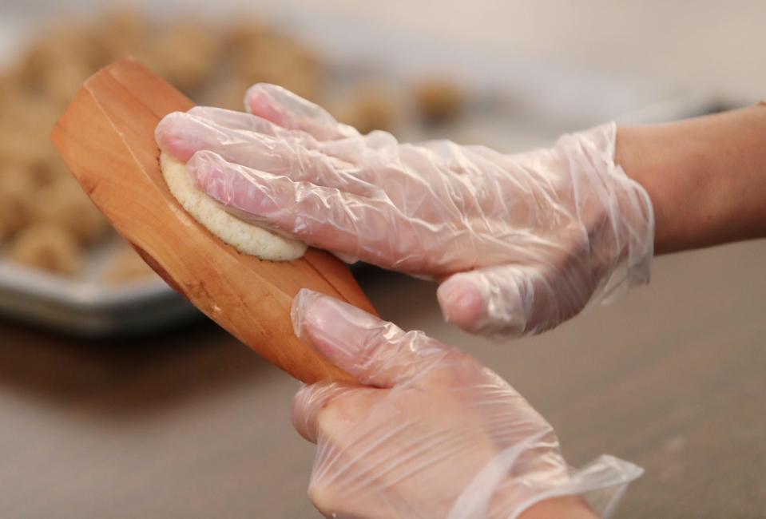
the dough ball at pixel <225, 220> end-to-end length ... 2.5in
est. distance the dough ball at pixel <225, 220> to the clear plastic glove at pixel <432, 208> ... 3.6in
